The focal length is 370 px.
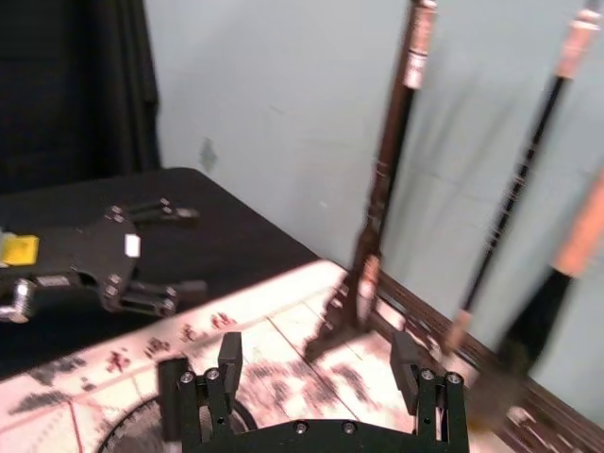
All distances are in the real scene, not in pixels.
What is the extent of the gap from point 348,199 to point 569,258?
11.75 inches

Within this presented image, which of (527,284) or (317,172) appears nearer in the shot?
(527,284)

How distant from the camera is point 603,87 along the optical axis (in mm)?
258

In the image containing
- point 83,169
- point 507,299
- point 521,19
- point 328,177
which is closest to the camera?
point 521,19

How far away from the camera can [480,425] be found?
0.25 metres

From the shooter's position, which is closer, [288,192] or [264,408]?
[264,408]

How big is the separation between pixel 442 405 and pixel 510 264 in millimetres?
254

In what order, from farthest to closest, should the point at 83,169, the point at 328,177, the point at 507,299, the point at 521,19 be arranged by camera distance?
1. the point at 83,169
2. the point at 328,177
3. the point at 507,299
4. the point at 521,19

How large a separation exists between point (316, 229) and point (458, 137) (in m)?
0.24

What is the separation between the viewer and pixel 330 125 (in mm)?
460

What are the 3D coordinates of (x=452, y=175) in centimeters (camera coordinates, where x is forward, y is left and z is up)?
(35.9, -14.8, 5.0)

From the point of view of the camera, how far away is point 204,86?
654 millimetres

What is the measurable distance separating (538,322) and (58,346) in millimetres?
401

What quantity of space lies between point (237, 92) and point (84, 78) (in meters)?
0.38

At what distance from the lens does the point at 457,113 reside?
0.34m

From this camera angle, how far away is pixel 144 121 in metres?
0.81

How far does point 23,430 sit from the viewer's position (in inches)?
11.28

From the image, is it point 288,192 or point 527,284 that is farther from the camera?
point 288,192

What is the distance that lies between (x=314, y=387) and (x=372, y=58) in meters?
0.34

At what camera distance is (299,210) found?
549 mm

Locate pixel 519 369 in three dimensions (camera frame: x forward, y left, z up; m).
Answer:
(0.218, -0.130, -0.085)

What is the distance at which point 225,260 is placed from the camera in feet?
1.65

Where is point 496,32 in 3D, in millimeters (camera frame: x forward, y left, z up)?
(298, -159, 157)
